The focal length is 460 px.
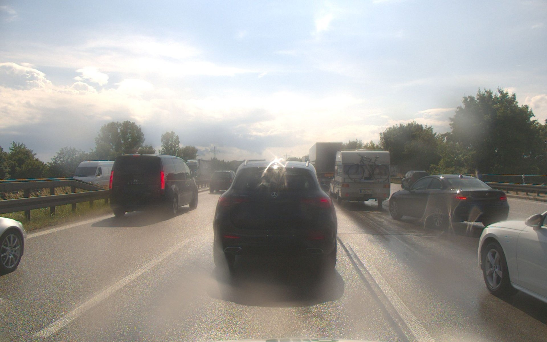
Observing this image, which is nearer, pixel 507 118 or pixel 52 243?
pixel 52 243

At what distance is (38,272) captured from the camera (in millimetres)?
6789

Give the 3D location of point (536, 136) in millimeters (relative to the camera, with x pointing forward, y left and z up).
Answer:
(41893, -23531, 2762)

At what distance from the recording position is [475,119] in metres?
43.1

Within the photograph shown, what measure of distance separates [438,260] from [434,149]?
5969 centimetres

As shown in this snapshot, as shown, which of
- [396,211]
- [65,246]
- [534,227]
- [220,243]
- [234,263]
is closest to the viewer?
[534,227]

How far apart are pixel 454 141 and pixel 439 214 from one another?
3809cm

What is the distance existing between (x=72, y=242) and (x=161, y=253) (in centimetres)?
231

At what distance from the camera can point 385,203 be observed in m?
19.7

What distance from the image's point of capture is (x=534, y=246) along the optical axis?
5.06 meters

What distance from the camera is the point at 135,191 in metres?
13.9

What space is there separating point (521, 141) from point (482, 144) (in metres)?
4.04

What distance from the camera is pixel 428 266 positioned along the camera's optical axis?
24.7 feet

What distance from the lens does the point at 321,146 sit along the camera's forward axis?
43.6 metres

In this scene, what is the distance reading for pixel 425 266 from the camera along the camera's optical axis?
7.50m

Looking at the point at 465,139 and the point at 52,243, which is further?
the point at 465,139

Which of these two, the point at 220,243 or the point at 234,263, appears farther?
the point at 234,263

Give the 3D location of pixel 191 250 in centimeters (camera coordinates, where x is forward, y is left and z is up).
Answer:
(863, 161, -148)

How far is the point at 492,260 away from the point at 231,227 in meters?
3.47

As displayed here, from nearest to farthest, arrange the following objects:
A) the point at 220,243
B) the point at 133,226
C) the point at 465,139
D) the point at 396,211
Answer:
the point at 220,243
the point at 133,226
the point at 396,211
the point at 465,139

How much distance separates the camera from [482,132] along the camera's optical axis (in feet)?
140

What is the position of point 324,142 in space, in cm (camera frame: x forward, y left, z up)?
(4351, -439, 233)

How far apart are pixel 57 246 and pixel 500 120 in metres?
41.0
